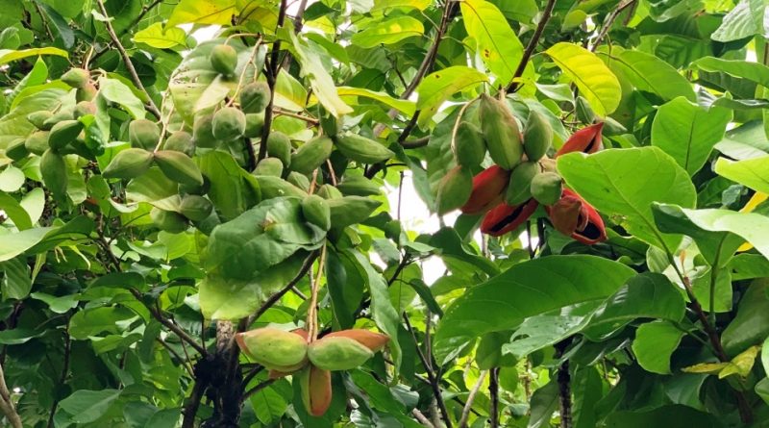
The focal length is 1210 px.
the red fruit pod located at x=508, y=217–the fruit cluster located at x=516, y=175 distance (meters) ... 0.1
